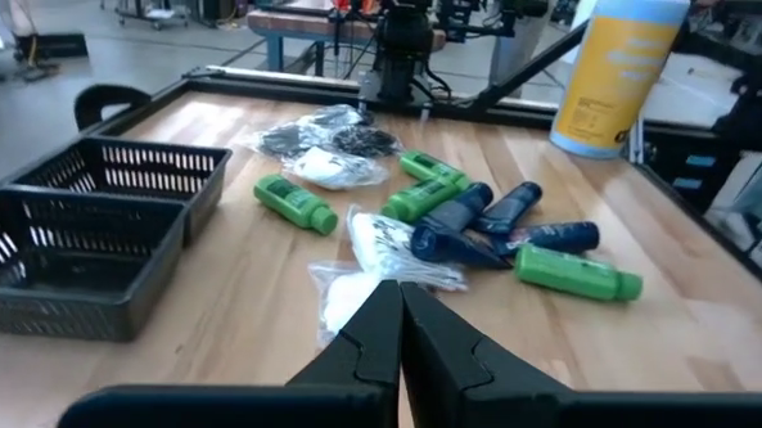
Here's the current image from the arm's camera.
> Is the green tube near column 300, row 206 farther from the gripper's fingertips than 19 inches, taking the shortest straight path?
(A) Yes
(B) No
B
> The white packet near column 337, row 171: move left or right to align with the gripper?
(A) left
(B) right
B
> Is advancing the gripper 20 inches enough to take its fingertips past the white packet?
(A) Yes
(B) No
A
